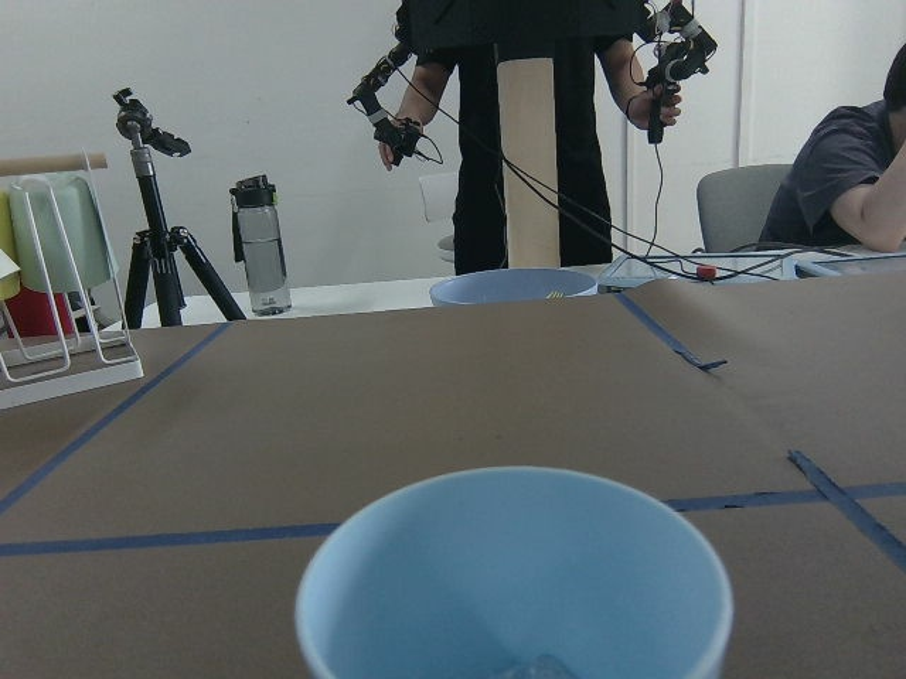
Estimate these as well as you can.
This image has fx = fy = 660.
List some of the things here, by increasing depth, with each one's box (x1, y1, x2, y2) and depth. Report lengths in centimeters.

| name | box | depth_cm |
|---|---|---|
| light blue bowl | [296, 467, 732, 679] | 17.0 |
| white wire rack | [0, 153, 143, 409] | 56.9 |
| black tripod | [113, 88, 245, 328] | 79.0 |
| light blue bowl | [430, 269, 597, 306] | 85.5 |
| clear water bottle | [229, 175, 292, 315] | 109.7 |
| gray chair | [696, 164, 791, 253] | 186.2 |

